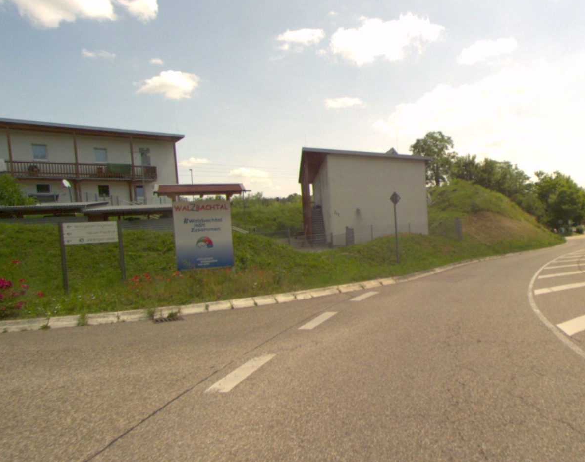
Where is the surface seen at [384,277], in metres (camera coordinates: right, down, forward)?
(3.15, 1.53, 14.53)

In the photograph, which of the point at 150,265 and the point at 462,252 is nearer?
the point at 150,265

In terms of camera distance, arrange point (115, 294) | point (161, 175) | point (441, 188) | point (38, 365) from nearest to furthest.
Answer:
point (38, 365), point (115, 294), point (161, 175), point (441, 188)

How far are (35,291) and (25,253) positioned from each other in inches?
73.2

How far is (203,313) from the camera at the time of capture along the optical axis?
380 inches

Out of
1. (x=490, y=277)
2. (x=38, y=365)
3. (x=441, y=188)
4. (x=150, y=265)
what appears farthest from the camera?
(x=441, y=188)

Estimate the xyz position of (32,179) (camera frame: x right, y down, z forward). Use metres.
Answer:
(-17.30, -3.49, 37.04)

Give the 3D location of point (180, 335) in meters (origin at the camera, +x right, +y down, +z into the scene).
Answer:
(-1.77, 1.79, 8.30)

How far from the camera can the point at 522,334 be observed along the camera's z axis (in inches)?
281

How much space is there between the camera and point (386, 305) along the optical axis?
10.1 metres

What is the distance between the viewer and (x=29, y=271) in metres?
12.6

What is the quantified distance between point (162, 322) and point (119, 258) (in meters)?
4.79

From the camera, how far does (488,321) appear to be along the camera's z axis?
327 inches

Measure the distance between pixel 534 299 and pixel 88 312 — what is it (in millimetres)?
10215

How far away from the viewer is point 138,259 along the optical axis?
44.4 feet

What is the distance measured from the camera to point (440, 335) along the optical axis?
7.53m

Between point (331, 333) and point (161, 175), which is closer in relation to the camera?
point (331, 333)

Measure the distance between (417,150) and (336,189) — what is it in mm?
36842

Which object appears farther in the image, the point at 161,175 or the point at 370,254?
the point at 161,175

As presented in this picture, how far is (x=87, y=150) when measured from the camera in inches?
1556

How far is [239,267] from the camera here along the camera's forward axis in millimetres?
14145

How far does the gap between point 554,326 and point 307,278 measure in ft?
26.1

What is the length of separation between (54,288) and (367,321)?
760 cm
